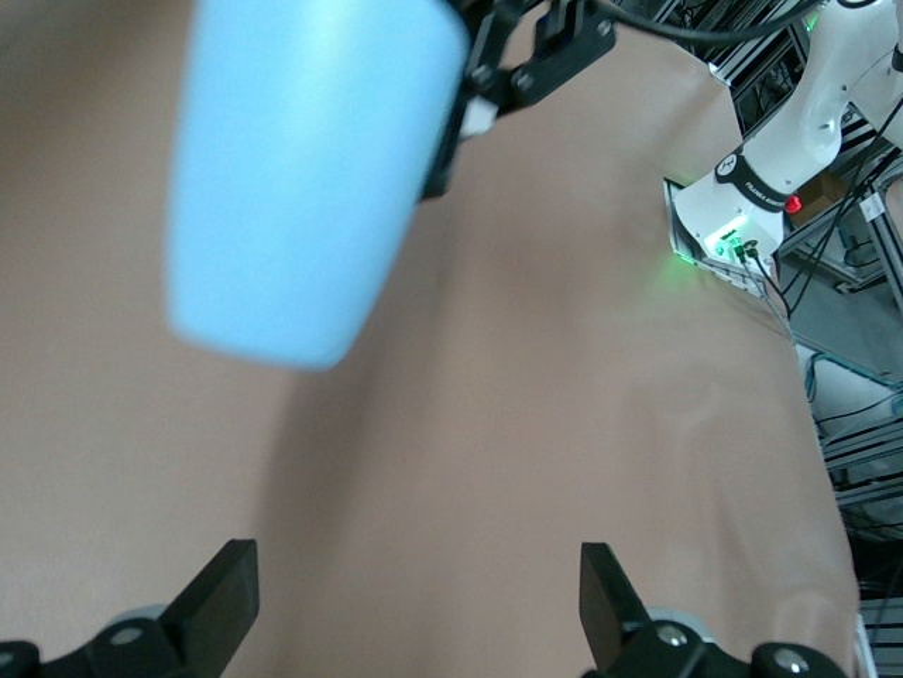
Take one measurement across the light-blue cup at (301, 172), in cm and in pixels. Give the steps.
Physical size ≈ 11.4 cm
Edges: (175, 152), (420, 191)
Size in pixels = sqrt((420 - 175)^2 + (191 - 152)^2) = 248 px
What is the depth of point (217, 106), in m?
0.228
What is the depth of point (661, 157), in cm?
106.4
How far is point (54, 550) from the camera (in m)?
0.386
